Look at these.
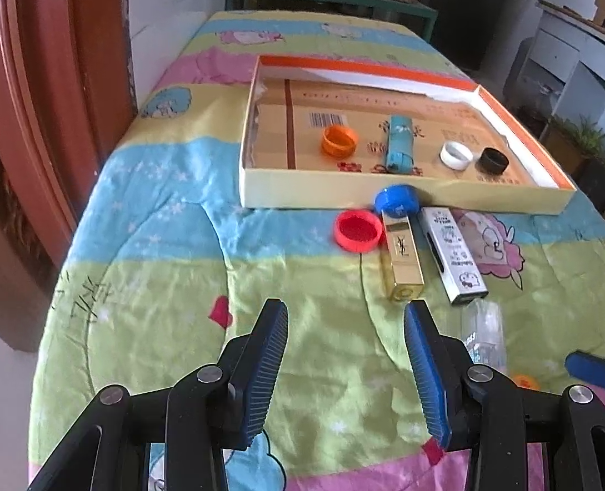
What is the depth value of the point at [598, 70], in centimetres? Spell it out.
Eighty-four centimetres
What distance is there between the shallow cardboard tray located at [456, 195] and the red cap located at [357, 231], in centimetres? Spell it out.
Eight centimetres
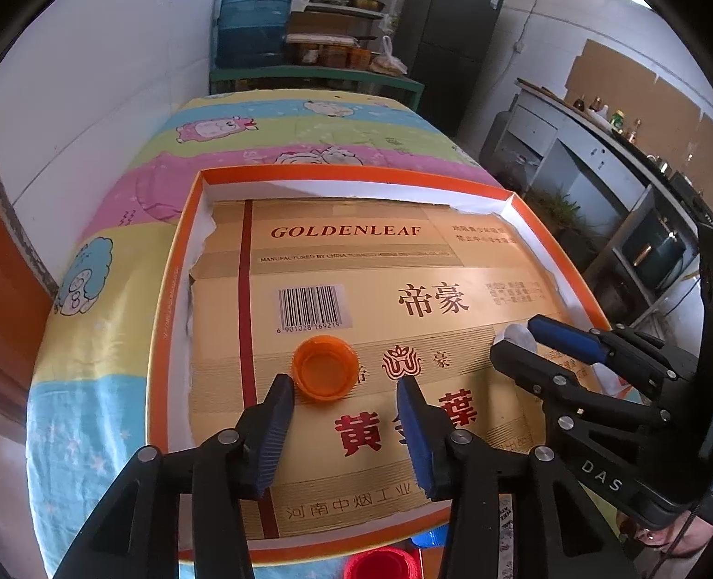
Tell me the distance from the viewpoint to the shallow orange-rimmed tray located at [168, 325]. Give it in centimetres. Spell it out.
Eleven centimetres
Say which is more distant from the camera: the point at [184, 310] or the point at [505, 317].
The point at [505, 317]
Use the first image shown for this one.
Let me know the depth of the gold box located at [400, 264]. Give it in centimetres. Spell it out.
Twenty centimetres
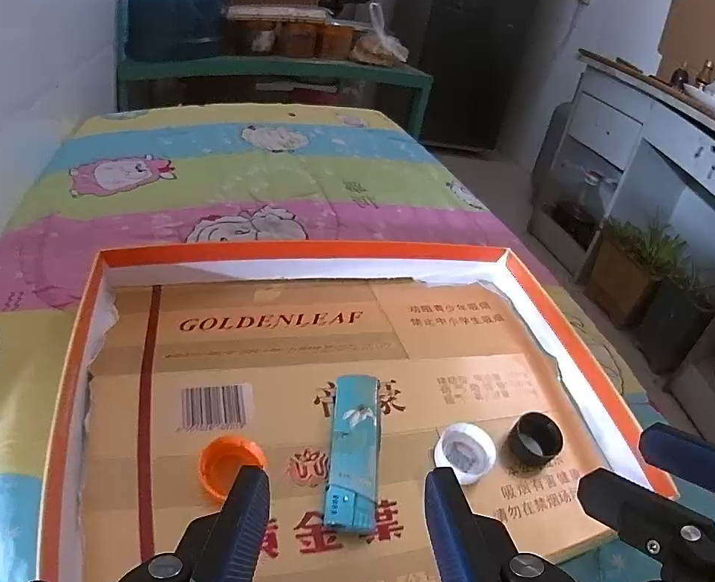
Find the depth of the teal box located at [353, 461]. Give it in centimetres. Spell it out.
Twenty centimetres
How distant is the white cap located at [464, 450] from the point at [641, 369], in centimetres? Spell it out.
One hundred twenty-six centimetres
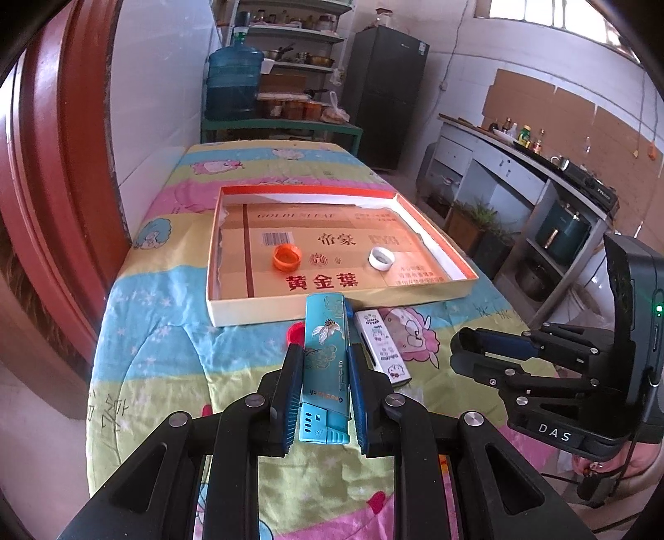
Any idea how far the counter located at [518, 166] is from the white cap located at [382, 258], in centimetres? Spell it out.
One hundred twenty centimetres
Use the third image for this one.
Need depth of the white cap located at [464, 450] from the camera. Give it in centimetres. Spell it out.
Twenty-two centimetres
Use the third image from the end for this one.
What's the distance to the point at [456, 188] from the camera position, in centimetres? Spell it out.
Twenty-five centimetres
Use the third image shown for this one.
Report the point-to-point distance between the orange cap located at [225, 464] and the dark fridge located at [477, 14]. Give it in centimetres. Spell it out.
Two hundred thirty-four centimetres
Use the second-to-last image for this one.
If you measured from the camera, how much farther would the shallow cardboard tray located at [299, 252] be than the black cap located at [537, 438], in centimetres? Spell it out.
Seven centimetres
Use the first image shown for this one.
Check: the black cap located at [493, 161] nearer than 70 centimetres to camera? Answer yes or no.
Yes
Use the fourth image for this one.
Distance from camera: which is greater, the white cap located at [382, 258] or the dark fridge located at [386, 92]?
The dark fridge
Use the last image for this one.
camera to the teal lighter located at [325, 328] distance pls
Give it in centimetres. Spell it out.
Thirteen centimetres
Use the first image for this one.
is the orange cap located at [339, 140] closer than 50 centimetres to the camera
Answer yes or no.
Yes
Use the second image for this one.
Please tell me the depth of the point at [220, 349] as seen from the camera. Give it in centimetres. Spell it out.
Twelve centimetres
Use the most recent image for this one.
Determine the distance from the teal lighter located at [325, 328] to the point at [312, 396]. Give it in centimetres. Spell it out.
Four centimetres
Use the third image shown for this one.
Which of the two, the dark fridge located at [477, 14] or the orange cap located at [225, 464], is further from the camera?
The dark fridge
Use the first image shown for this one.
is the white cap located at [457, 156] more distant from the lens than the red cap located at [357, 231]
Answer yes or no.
Yes
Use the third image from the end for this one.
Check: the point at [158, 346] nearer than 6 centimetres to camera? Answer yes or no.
No
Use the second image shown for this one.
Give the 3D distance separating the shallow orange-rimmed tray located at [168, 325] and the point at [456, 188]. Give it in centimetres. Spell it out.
Twenty-five centimetres
